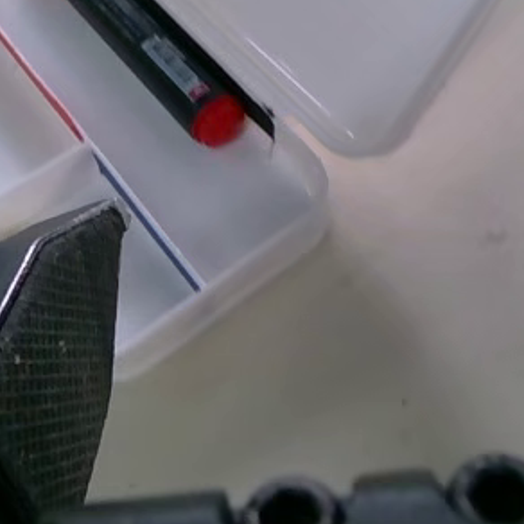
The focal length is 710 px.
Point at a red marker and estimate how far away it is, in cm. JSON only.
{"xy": [187, 90], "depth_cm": 21.5}
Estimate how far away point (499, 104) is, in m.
0.24
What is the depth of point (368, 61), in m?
0.20
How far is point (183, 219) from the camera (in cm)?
21.0
